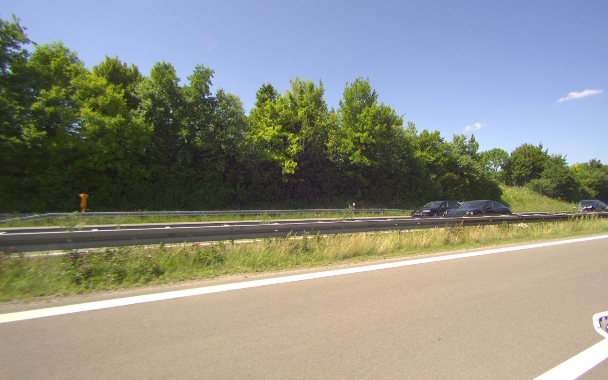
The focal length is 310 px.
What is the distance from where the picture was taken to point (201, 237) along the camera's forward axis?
21.7 feet

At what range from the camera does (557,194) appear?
64386 millimetres

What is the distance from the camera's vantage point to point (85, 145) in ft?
76.6

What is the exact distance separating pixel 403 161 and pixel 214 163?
896 inches

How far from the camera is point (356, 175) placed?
121 ft

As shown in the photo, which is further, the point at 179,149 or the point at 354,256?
the point at 179,149

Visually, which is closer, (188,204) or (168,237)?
(168,237)

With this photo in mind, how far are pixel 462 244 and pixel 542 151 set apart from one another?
82.0 m

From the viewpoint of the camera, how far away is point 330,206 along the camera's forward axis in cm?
3413

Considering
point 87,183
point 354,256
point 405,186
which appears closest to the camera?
point 354,256

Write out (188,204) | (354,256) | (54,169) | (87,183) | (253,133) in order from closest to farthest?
(354,256) → (54,169) → (87,183) → (188,204) → (253,133)

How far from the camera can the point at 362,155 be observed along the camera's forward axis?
3502 centimetres

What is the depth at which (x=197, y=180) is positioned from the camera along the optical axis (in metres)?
28.8

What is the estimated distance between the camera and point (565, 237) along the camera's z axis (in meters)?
11.2

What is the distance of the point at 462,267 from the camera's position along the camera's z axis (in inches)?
248

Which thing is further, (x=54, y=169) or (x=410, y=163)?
(x=410, y=163)

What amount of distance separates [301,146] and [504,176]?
5979 centimetres

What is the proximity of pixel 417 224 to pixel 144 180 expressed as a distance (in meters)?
23.6

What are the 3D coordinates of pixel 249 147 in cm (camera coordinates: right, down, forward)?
(-567, -429, 3085)

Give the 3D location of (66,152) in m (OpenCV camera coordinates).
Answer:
(-17.46, -2.78, 22.74)

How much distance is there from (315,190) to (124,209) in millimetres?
19537

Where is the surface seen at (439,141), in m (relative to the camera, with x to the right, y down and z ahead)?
(19.86, -7.38, 46.67)

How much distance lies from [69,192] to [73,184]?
2.21ft
